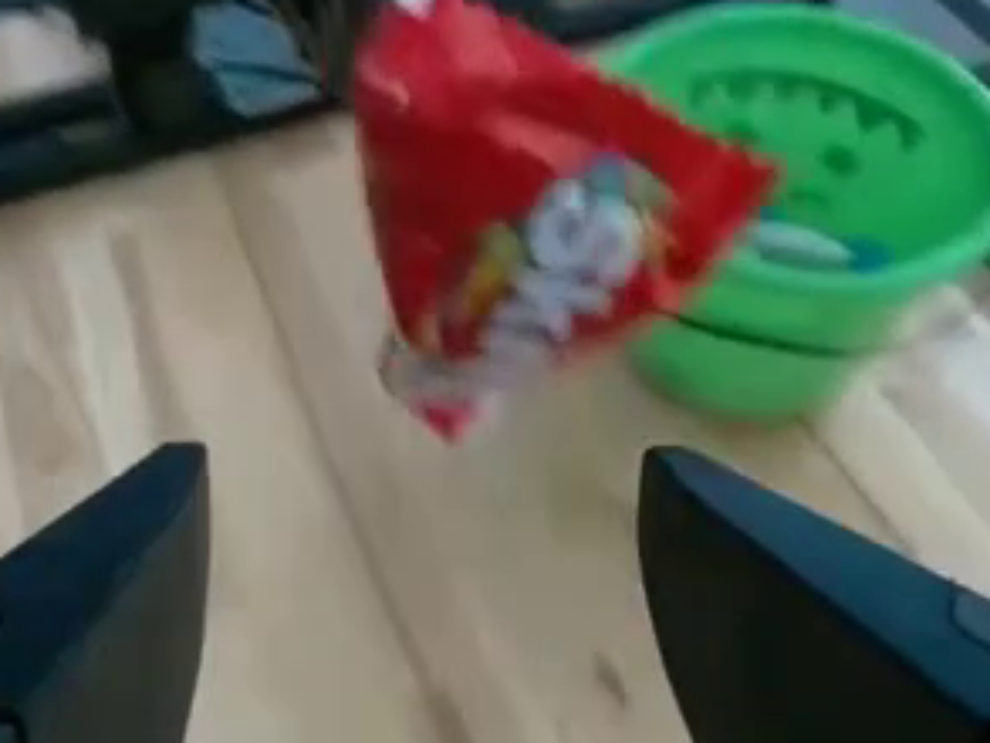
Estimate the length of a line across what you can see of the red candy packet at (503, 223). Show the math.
True size ≈ 4.8 cm
Edges: (404, 401), (591, 69)
Apparent size = √((591 − 404)² + (401 − 69)²) = 381 px
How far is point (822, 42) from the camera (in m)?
0.484
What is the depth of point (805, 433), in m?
0.502
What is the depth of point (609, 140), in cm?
12.6
